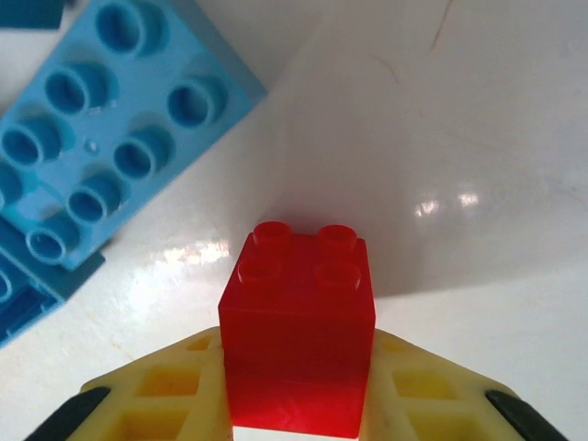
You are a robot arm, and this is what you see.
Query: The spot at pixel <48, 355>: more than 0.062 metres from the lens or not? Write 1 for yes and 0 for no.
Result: 1
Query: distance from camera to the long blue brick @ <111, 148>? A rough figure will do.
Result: 0.07 metres
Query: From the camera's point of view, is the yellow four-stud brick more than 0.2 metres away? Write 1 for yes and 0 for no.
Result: not in the image
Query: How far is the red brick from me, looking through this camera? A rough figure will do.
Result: 0.07 metres
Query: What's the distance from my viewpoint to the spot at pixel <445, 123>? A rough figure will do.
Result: 0.08 metres
